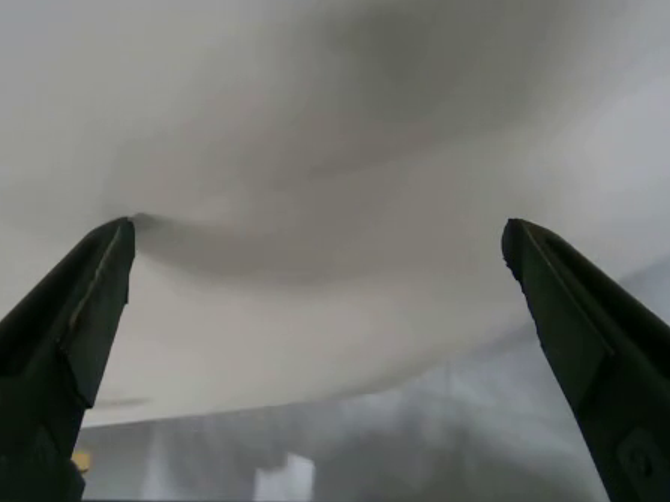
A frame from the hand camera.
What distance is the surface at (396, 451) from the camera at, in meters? about 0.702 m
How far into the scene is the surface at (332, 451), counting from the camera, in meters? about 0.749 m
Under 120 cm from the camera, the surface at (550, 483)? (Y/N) Y
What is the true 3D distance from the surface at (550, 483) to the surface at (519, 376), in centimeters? about 12.3 cm
